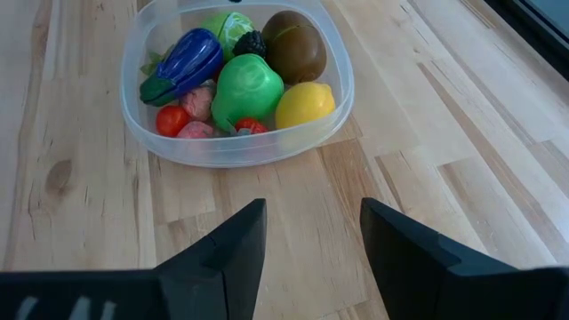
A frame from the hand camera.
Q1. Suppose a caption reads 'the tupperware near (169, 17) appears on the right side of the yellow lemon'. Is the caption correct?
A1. No.

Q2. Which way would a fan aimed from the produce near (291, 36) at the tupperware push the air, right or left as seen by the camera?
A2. Left.

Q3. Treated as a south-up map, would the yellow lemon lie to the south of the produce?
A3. No.

